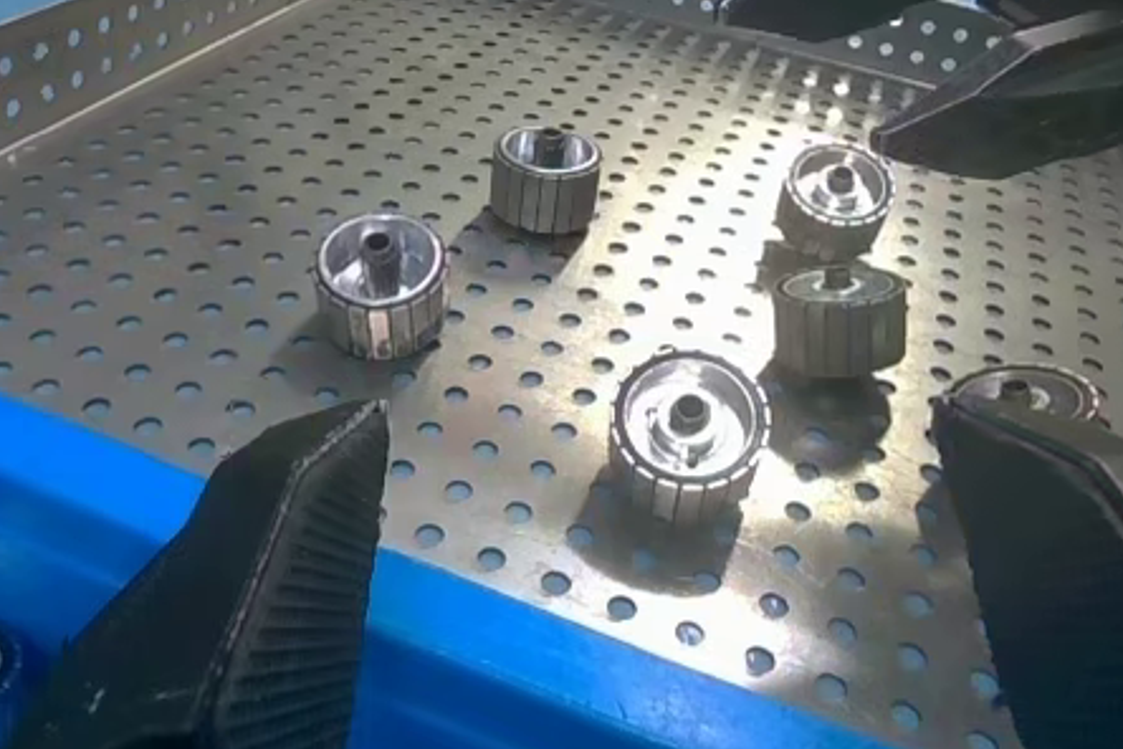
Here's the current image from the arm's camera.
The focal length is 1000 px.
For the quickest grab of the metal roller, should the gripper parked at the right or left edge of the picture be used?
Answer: left
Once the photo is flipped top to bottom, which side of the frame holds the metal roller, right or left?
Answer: left
